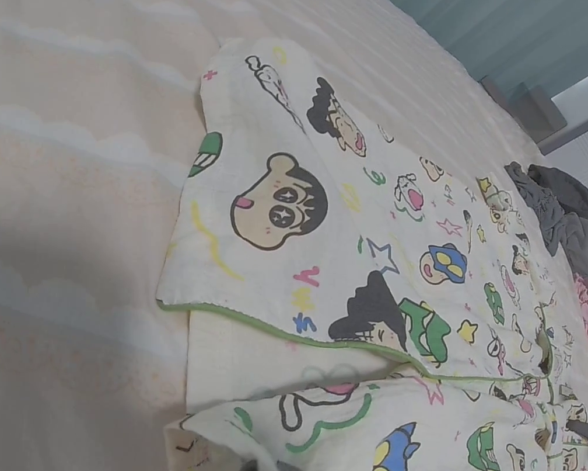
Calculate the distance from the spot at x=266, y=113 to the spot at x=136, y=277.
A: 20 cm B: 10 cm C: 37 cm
B
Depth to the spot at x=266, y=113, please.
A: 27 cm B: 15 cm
B
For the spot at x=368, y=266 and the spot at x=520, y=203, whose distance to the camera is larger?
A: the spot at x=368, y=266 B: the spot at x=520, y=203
B
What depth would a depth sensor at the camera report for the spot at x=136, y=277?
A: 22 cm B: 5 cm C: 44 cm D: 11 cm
D
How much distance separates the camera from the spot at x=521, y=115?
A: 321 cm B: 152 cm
B
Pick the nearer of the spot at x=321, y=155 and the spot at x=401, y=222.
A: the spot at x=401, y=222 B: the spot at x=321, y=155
B
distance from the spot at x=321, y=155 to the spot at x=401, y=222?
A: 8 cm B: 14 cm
A
